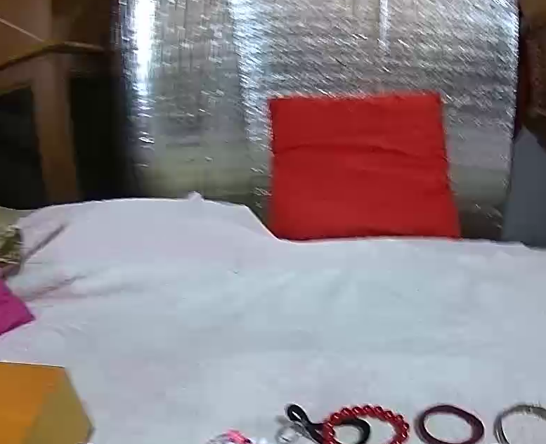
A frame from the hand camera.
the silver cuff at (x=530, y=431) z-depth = 0.28 metres
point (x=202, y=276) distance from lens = 0.63 metres
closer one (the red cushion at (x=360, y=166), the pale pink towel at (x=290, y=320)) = The pale pink towel
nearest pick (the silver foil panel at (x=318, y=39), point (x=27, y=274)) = Point (x=27, y=274)
